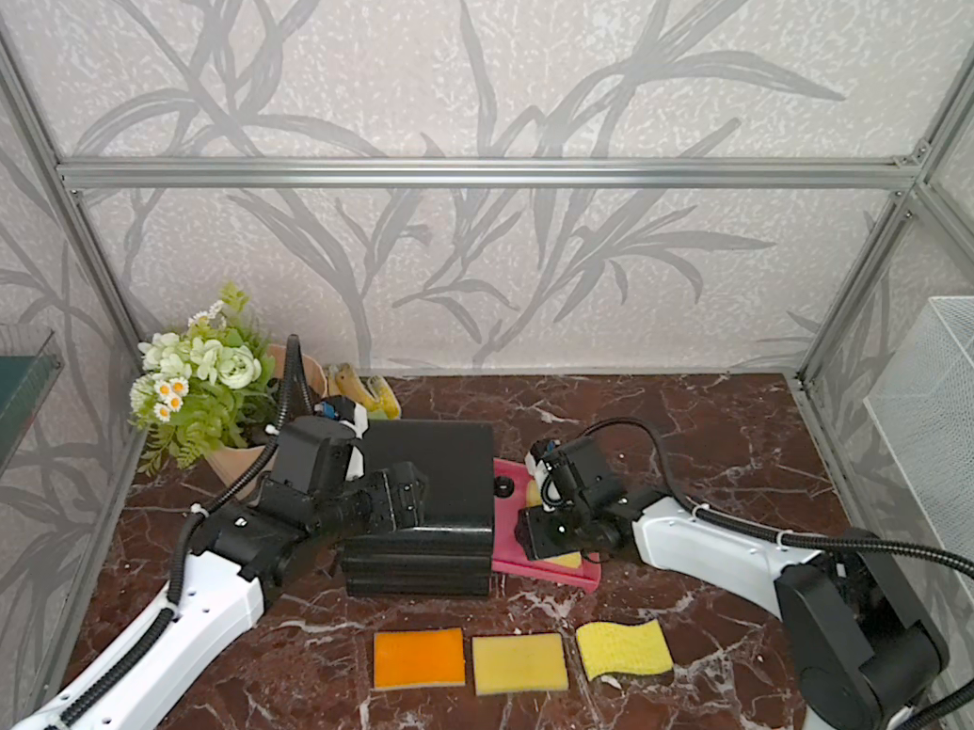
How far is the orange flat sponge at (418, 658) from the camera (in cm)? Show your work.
Actual size ≈ 11.4 cm
Edges: (374, 660), (463, 656)
Size in pixels = √((463 - 374)² + (660 - 656)²) = 89 px
Focal length ≈ 690 px
Depth = focal length × actual size / size in pixels = 690 × 11.4 / 89 = 88.4 cm
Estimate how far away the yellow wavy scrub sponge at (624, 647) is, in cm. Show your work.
Actual size ≈ 11.0 cm
Edges: (582, 651), (666, 643)
Size in pixels = √((666 - 582)² + (651 - 643)²) = 84 px
Depth = focal length × actual size / size in pixels = 690 × 11.0 / 84 = 90.4 cm
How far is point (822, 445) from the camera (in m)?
1.169
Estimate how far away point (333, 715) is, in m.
0.859
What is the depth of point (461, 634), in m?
0.918
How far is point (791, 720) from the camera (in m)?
0.855
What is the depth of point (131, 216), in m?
1.028
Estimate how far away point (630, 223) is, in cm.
105.3
